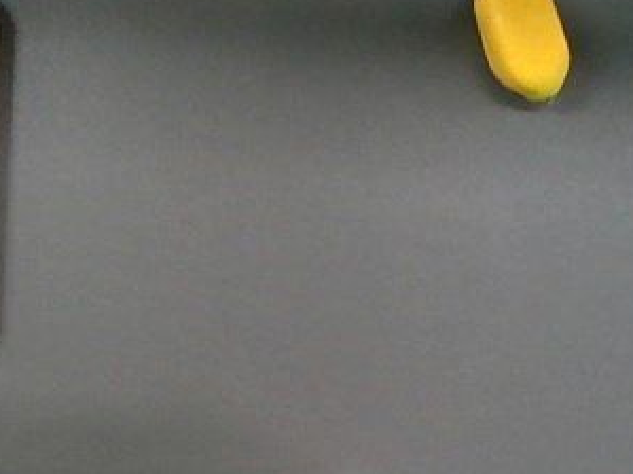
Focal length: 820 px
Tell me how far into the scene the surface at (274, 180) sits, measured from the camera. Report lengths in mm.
564mm.
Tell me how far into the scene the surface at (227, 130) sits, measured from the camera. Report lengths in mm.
564mm.
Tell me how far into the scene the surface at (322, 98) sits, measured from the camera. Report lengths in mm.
563mm.
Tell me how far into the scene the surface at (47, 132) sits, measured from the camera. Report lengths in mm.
565mm.
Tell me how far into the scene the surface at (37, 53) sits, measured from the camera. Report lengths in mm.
564mm.
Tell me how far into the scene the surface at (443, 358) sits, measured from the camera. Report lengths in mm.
564mm.
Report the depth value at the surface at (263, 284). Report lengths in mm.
565mm.
